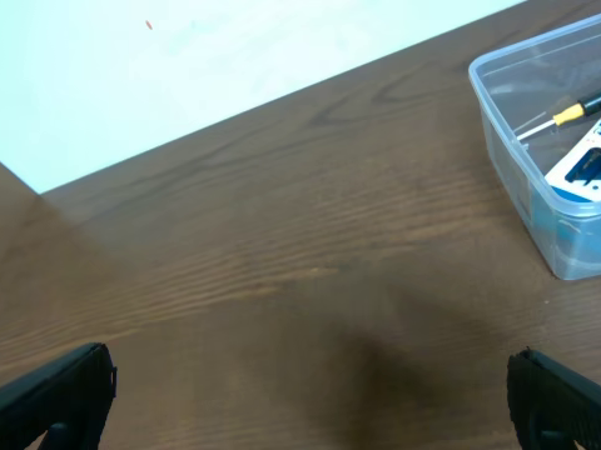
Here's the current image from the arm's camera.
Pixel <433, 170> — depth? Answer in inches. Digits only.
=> 16
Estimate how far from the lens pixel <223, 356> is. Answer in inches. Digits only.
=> 14
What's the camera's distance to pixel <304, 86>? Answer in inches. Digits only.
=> 25
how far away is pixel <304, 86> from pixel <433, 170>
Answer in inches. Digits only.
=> 11
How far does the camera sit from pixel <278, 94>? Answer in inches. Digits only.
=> 25
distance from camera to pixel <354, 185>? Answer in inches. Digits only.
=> 18
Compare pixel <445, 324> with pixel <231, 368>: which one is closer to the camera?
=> pixel <445, 324>
